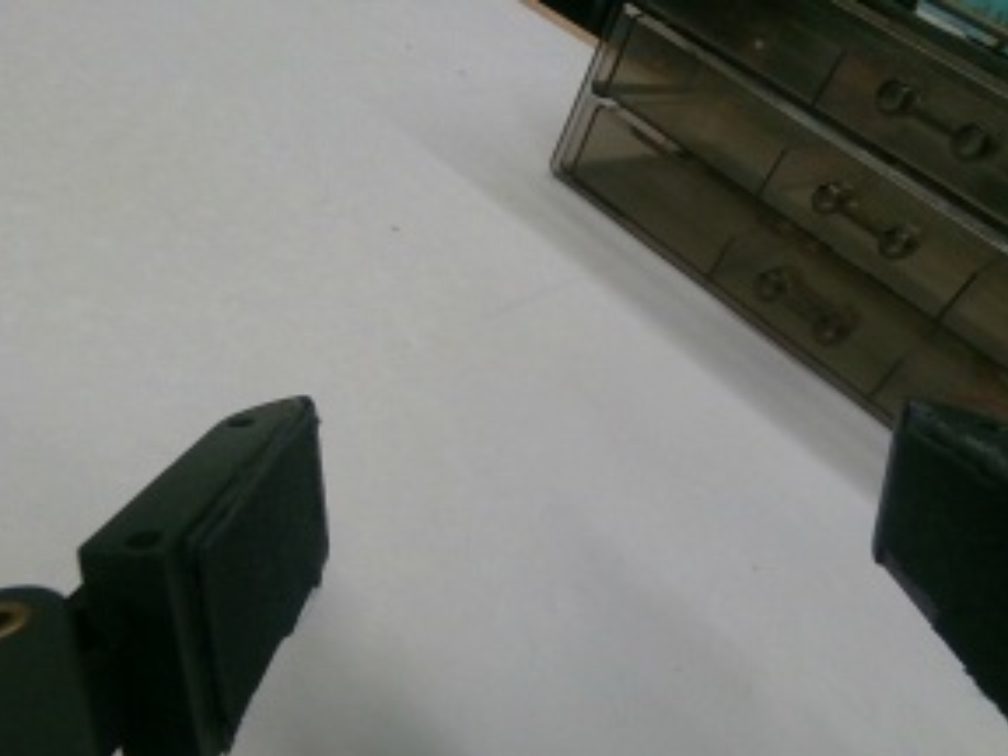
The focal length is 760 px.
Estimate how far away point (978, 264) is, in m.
0.225
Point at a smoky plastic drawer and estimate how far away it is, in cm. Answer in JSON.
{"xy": [813, 302], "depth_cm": 25.7}
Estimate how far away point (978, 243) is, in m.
0.223
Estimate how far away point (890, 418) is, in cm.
25.3
